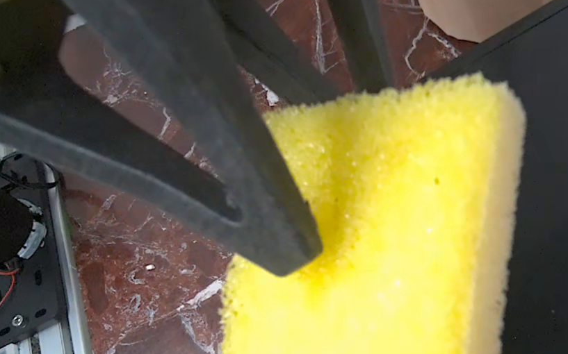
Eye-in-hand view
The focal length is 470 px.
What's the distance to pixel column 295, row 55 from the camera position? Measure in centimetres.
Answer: 14.5 cm
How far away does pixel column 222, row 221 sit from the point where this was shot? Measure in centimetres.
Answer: 10.1 cm
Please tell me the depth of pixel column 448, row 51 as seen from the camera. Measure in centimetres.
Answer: 47.9 cm
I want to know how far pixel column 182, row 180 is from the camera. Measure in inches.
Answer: 4.0 in
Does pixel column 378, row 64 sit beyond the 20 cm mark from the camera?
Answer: no
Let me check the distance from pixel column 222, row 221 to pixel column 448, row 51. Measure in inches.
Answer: 17.2 in
